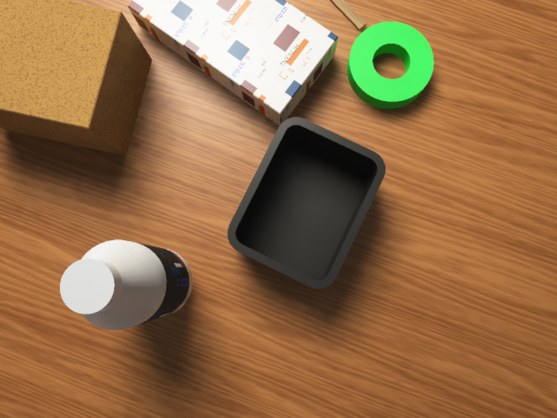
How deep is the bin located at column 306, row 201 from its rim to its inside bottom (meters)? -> 0.051 metres
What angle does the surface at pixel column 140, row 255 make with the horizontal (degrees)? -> 63°
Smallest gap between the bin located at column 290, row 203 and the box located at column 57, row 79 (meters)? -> 0.117 metres
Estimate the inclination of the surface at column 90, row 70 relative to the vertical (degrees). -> 90°
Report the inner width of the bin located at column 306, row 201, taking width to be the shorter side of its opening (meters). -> 0.076 metres
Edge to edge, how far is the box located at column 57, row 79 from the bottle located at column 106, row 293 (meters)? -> 0.085 metres
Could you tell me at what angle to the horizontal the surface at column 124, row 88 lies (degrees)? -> 90°
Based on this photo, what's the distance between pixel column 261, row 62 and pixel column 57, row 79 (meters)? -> 0.156 metres
